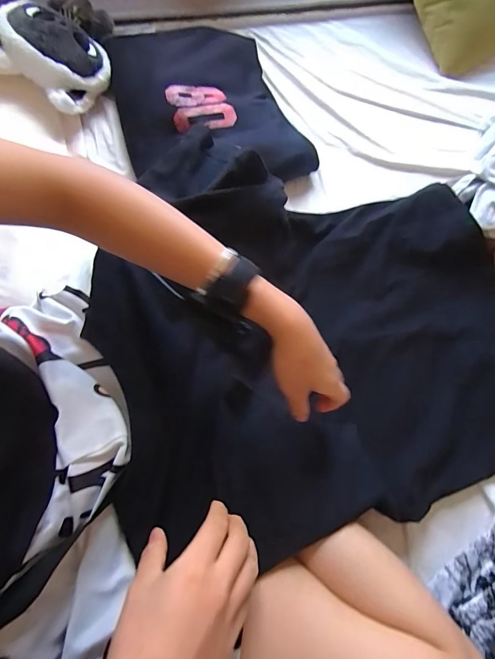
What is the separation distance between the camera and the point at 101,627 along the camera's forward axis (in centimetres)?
31.0

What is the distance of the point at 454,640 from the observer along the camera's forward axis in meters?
0.320

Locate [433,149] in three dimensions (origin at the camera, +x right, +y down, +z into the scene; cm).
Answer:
(35.9, -35.1, 63.8)

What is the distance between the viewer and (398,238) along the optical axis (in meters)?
0.552

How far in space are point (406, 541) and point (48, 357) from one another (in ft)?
1.516

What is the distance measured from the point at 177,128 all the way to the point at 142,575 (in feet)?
2.028

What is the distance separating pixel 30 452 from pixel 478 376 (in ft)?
1.738

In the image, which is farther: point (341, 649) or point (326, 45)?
point (326, 45)

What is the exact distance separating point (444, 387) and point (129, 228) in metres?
0.447

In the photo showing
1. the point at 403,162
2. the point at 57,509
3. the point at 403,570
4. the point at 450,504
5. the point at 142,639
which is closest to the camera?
the point at 142,639

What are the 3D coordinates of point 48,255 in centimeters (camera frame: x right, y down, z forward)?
(-27.7, -10.9, 51.1)

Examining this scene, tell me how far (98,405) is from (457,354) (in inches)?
18.37

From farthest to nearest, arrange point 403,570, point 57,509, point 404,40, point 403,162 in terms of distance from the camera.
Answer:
point 404,40 > point 403,162 > point 403,570 > point 57,509

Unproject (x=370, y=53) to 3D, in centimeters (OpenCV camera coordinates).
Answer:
(27.1, -60.8, 71.9)

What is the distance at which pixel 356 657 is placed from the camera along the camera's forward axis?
0.305 m

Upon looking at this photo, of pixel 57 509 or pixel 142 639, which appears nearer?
pixel 142 639

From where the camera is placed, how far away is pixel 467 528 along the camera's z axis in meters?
0.451

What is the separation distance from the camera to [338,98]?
68.6 cm

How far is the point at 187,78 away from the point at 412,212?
1.531ft

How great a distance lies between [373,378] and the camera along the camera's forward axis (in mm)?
491

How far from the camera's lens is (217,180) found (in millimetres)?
433

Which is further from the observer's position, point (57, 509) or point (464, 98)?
point (464, 98)

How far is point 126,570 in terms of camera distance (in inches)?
13.02
